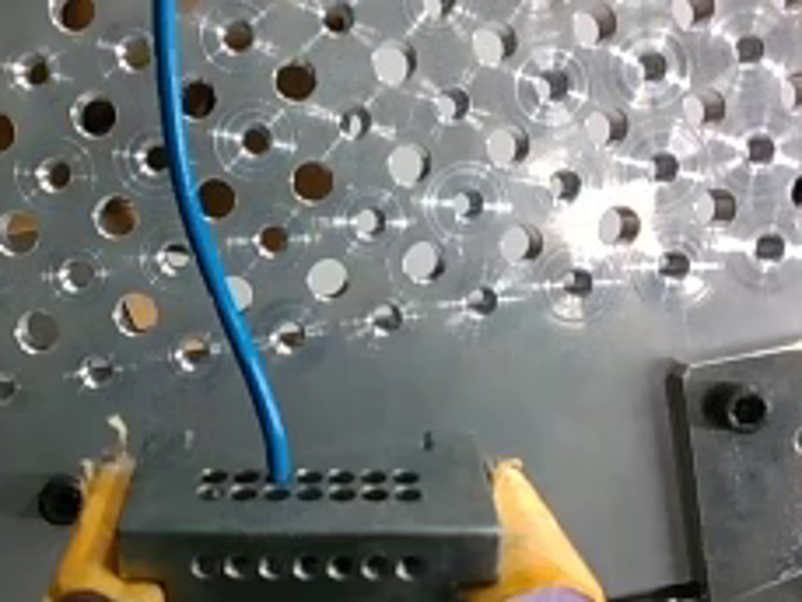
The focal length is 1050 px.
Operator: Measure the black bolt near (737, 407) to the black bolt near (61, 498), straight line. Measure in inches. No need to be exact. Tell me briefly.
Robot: It comes to 6 in.
